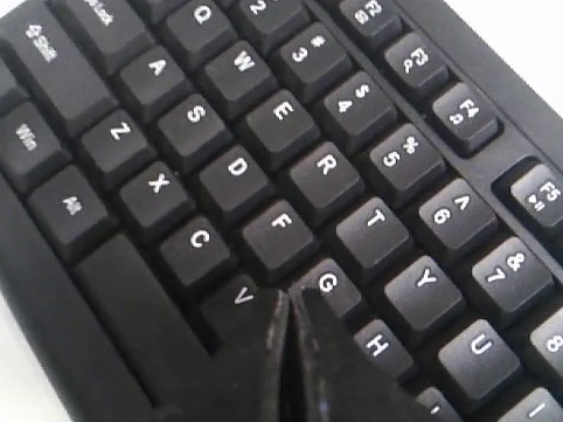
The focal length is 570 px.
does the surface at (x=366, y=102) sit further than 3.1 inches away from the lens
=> yes
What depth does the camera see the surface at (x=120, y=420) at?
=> The depth is 5.5 inches.
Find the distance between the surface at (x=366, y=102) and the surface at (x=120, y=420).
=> 3.9 inches
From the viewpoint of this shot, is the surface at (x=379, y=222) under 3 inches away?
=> no
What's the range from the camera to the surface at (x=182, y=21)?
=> Roughly 6.2 inches.
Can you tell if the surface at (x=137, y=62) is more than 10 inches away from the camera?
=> no
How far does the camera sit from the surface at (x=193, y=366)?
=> It's 5.5 inches away.
